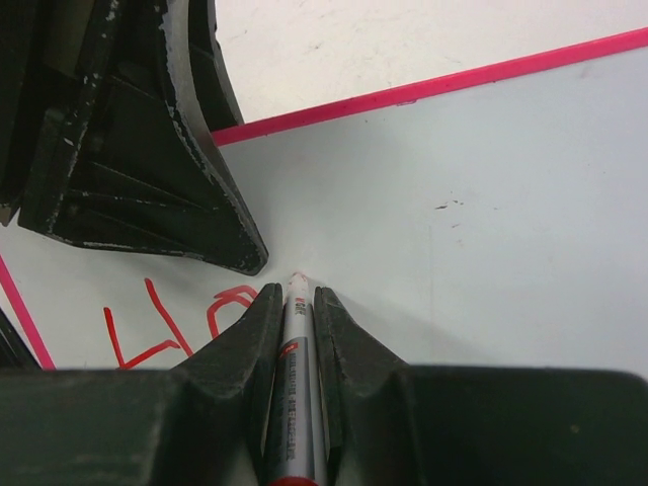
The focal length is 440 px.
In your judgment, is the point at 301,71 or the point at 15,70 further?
the point at 301,71

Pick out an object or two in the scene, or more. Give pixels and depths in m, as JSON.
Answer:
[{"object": "whiteboard", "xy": [539, 201], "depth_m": 0.167}, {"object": "grey marker", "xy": [296, 385], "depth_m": 0.094}]

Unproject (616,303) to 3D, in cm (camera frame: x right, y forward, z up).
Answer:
(11.5, 17.6, -2.4)

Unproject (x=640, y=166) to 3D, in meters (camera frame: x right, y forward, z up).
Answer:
(0.114, 0.161, 0.028)

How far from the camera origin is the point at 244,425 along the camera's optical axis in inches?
2.18

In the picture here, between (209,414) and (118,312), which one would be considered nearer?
(209,414)

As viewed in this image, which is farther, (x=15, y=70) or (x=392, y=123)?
(x=392, y=123)

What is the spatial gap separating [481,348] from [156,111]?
0.155m

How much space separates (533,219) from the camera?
0.555ft

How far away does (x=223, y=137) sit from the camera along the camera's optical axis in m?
0.164

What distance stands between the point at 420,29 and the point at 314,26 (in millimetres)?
116

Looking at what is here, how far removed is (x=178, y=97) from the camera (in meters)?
0.118

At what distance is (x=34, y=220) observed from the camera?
0.438ft

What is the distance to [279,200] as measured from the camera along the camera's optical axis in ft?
0.567

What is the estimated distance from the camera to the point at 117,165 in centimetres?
13.6

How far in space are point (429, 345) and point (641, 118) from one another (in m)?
0.115

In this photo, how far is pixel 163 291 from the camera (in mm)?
192

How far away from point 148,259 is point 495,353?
154 mm
